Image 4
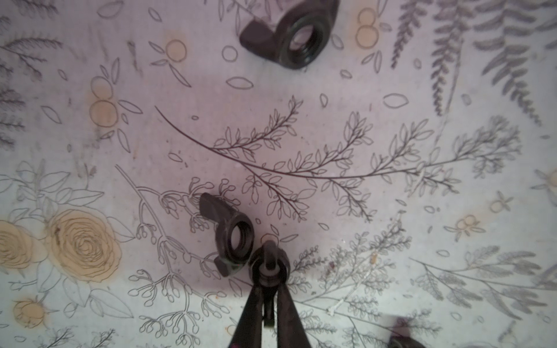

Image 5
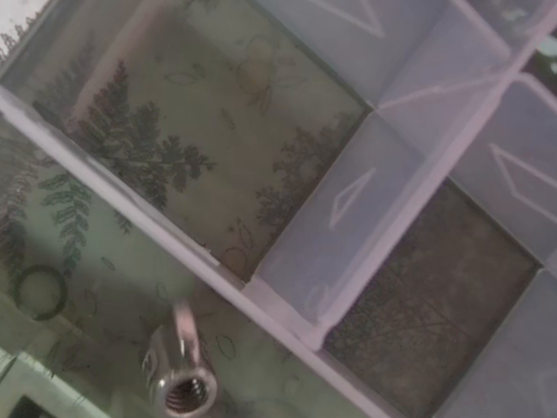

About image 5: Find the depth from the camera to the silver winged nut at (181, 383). 11.9 cm
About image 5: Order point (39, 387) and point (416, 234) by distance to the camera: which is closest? Point (39, 387)
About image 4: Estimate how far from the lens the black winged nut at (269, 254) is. 9.2 cm
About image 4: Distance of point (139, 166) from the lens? 9.2 cm
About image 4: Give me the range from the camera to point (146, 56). 8.3 cm
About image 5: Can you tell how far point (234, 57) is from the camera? 13.7 cm
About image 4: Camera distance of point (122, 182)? 9.4 cm
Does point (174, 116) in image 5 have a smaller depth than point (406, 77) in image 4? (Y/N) N
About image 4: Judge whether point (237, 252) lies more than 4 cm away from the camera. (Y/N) Y
